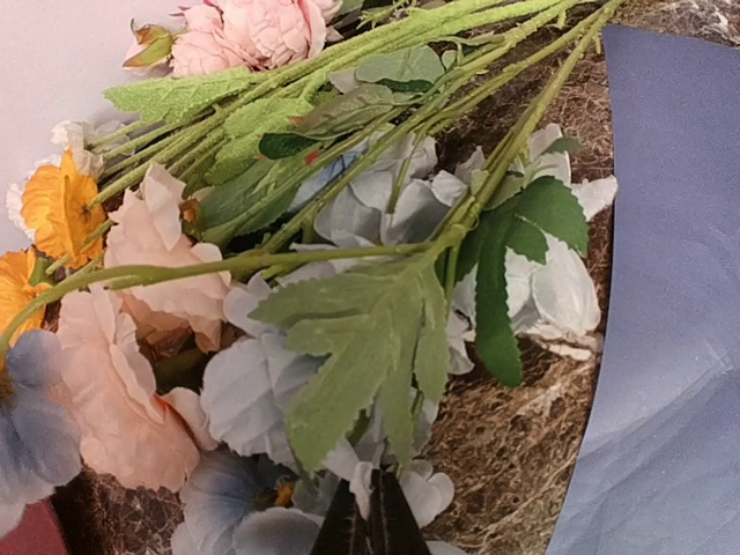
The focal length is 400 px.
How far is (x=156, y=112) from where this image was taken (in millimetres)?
155

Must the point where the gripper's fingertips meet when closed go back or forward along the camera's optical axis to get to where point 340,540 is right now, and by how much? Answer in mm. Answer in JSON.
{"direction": "back", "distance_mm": 29}

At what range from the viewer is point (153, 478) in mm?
99

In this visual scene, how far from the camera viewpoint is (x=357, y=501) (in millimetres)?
75

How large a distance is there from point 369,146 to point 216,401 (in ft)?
0.313

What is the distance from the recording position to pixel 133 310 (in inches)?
4.24

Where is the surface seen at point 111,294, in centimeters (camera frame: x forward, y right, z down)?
(10.3, -7.5, 0.4)

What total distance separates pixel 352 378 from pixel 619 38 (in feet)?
0.712

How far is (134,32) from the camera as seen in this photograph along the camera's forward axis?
0.567 ft

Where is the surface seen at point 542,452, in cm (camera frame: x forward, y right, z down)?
(11.2, 6.0, 5.7)

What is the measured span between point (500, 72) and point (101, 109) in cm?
23.9

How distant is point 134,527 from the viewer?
140 mm

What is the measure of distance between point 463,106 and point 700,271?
4.77 inches

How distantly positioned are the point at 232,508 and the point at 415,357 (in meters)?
0.069

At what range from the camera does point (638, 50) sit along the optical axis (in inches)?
5.84

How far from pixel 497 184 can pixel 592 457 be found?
3.75 inches

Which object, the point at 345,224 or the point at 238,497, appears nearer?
the point at 238,497

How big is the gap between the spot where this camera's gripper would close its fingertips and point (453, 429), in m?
0.042

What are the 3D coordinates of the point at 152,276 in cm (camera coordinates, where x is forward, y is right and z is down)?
(10.5, -6.0, -0.1)

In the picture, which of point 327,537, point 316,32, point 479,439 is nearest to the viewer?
point 327,537

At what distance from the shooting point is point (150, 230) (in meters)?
0.111

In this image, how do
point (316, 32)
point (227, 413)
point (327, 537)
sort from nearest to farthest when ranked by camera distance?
point (327, 537)
point (227, 413)
point (316, 32)

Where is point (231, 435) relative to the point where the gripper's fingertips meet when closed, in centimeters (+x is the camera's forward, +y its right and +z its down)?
(0.2, -3.6, -1.3)

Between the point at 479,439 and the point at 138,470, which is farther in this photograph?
the point at 479,439

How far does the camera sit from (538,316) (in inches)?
4.13

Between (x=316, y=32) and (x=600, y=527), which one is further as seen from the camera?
(x=316, y=32)

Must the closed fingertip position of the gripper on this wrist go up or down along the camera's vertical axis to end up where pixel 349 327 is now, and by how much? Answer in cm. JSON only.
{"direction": "up", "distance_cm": 4.3}
